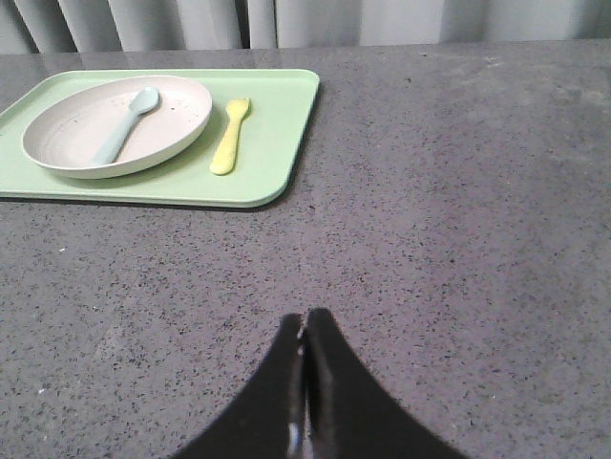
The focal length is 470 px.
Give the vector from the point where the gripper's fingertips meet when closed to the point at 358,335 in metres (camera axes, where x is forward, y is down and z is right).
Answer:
(0.189, 0.044, 0.033)

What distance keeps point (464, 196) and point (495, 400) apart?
0.598 feet

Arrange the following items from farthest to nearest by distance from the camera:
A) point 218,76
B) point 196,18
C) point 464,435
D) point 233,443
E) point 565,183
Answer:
point 196,18 → point 218,76 → point 565,183 → point 464,435 → point 233,443

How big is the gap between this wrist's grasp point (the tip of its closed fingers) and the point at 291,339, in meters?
0.021

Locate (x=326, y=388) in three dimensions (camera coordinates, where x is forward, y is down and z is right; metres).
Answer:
(0.079, 0.029, 0.004)

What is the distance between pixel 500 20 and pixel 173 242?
1.742 feet

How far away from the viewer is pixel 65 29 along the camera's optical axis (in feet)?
2.474

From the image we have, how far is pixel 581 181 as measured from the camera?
0.403 m

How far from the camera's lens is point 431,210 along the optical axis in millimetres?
390

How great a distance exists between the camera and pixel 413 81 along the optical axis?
570mm

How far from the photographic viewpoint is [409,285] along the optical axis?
1.091 feet

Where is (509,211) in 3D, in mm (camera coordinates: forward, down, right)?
(381, -5, 167)

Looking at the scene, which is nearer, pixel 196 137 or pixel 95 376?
pixel 95 376

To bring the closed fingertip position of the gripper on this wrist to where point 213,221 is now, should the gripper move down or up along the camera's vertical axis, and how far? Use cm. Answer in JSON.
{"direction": "up", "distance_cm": 2.9}

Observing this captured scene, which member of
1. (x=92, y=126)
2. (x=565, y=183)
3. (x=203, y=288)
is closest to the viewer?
(x=203, y=288)

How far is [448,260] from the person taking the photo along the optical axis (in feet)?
1.139

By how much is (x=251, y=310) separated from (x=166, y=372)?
67mm

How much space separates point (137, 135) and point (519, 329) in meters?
0.412

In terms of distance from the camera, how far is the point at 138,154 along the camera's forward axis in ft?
1.581

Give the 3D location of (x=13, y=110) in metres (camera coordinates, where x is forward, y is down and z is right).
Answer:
(0.582, -0.132, -0.355)

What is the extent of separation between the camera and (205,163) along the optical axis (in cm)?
46.8

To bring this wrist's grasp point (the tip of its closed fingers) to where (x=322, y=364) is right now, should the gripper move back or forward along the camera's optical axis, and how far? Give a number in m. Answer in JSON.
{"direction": "back", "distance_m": 0.029}

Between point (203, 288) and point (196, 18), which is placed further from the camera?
point (196, 18)

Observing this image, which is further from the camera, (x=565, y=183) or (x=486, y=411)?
(x=565, y=183)

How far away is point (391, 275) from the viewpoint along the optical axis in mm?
341

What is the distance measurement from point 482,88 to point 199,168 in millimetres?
334

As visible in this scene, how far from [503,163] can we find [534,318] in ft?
0.576
